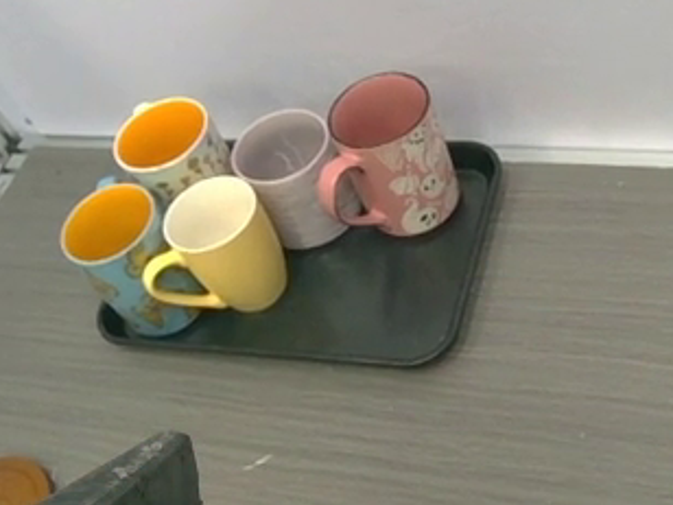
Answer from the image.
Estimate how far the point at 344,486 lies from the point at 483,167 in the physical scene. Report lengths in centimeters. Tell me briefly.
Answer: Best guess: 31.8 cm.
The point at 147,320 to the point at 195,372, how far, in centimeters? Tell me briefly.
Answer: Somewhere around 6.2 cm.
Report the depth value at the point at 632,272. Report lengths in centimeters. Tell me briefly.
Answer: 74.6 cm.
By how much does the camera's distance to the point at 483,167 exceed its distance to the point at 344,486, in centimeters? Tell me briefly.
Answer: 14.1 cm, approximately.
